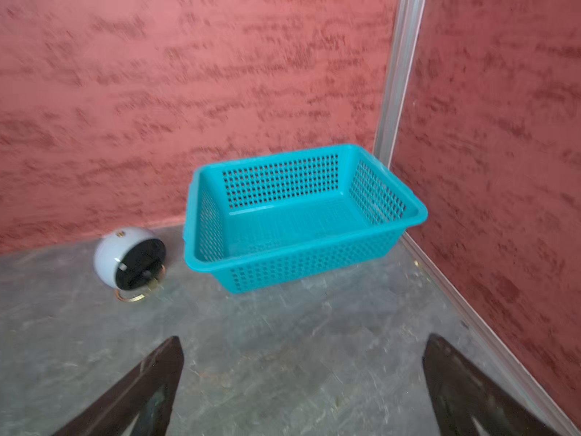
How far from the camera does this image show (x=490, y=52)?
31.3cm

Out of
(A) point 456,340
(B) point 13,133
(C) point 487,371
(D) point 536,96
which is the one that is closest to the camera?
(D) point 536,96

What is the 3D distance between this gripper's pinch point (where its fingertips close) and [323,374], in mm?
246

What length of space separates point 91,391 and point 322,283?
319 mm

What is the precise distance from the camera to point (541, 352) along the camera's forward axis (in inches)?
12.37

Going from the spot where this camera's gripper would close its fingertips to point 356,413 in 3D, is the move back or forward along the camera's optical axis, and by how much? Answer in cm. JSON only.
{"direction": "forward", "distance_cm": 17.6}

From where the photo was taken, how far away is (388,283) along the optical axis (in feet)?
1.30

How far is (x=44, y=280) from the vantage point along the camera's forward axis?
0.43m

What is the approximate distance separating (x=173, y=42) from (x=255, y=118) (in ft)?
0.53

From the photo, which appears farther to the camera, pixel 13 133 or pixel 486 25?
pixel 13 133

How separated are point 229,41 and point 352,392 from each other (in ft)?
1.63

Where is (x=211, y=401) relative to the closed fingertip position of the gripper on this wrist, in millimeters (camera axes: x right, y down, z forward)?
(-95, 147, 192)

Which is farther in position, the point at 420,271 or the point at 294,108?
the point at 294,108

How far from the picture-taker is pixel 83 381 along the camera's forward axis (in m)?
0.31

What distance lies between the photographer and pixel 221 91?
1.407 ft

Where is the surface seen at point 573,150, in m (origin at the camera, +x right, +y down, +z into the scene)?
(0.303, -0.067, 0.248)

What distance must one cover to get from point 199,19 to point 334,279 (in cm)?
43.0

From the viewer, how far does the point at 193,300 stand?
15.29 inches

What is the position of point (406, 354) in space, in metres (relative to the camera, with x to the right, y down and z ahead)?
(0.151, 0.164, 0.314)

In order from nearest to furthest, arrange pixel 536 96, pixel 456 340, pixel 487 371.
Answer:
pixel 536 96 < pixel 487 371 < pixel 456 340

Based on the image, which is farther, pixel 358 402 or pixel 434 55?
pixel 434 55

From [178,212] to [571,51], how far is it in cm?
63.4

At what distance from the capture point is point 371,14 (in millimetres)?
420

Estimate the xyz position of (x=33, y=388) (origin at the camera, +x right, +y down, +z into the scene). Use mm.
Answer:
(-306, 190, 307)

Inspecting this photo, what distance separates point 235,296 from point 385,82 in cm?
47.8

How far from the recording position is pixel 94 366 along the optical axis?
0.32 m

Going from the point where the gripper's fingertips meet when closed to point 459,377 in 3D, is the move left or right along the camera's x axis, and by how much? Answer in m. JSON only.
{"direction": "right", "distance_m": 0.048}
